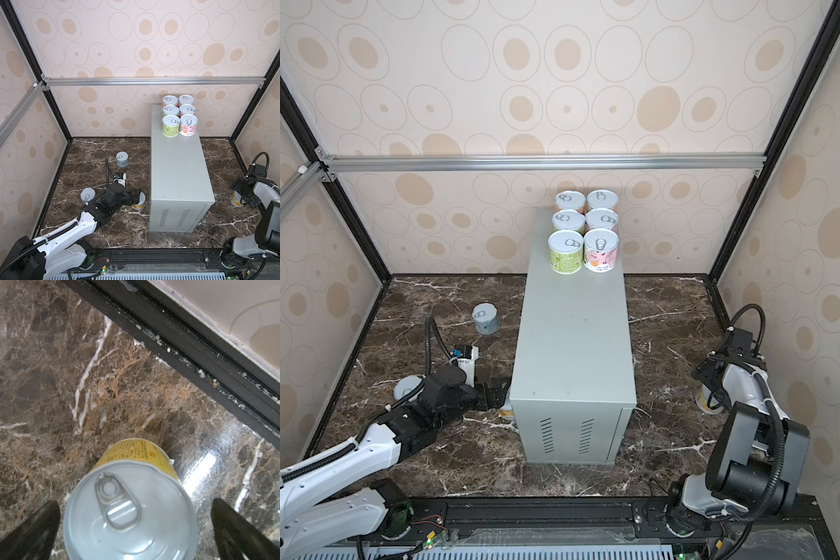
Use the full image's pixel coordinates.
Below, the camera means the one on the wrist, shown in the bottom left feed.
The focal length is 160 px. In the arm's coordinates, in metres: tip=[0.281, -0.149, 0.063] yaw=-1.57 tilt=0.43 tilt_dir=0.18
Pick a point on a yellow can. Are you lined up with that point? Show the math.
Yellow can: at (129, 522)
Spot straight below the gripper: (133, 508)
Error right in the picture ≈ -0.002 m
Error up in the picture ≈ -0.006 m
Picture right, in the arm's axes = (cos(yaw), sin(yaw)) = (cos(-1.57), sin(-1.57)) = (0.001, -1.000)
Picture up, in the arm's axes = (-sin(yaw), cos(yaw)) = (1.000, 0.001)
Move = error right * picture right + error up * picture up = -0.002 * (0.001, -1.000) + (-0.006) * (1.000, 0.001) = (-0.006, 0.002) m
Target = tip + move = (0.281, -0.149) + (-0.006, 0.002) = (0.275, -0.147) m
Distance to move = sqrt((-0.006)^2 + 0.002^2) = 0.006 m
Lined up (within 0.02 m)? 0.006 < 0.02, so yes
